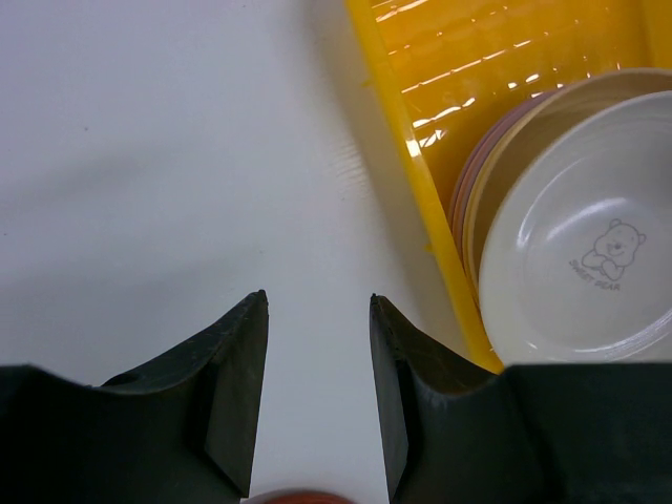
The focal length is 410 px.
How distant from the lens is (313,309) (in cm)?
31.6

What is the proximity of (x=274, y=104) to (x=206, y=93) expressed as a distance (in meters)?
0.05

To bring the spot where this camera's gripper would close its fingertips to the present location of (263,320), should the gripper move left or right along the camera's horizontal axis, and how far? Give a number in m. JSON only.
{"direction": "left", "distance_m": 0.019}

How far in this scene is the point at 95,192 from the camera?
27.8 cm

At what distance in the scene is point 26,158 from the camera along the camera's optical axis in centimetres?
26.8

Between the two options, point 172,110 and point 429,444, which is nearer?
point 429,444

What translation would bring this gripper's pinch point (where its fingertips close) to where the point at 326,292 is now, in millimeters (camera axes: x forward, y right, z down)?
(166, -4, 12)

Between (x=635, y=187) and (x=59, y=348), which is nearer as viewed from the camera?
(x=635, y=187)

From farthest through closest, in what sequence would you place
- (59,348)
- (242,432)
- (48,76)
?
1. (59,348)
2. (48,76)
3. (242,432)

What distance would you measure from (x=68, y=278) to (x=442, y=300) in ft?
0.91

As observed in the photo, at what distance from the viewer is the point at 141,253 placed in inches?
11.41

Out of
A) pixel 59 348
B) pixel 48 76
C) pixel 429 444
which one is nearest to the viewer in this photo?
pixel 429 444

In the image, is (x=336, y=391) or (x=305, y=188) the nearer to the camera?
(x=305, y=188)

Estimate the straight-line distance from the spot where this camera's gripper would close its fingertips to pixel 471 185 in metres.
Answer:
0.16

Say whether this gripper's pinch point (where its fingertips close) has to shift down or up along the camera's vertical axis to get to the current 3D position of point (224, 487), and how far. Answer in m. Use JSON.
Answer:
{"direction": "down", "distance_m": 0.033}

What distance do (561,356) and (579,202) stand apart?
10.5cm

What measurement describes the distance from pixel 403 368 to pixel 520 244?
8.42 inches

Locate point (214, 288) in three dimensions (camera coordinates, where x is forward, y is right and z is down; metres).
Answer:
(0.302, -0.092, 0.026)

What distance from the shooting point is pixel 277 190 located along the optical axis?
295mm

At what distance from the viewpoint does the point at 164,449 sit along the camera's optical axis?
0.196ft

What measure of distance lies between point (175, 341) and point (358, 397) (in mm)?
151

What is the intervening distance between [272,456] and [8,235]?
253mm

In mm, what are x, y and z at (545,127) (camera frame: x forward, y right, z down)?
(245, 123, -75)

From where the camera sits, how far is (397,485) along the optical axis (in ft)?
0.29

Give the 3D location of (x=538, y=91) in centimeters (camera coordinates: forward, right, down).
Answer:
(30.8, 15.0, -12.1)

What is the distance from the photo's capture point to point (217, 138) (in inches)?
11.12

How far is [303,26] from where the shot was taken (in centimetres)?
27.7
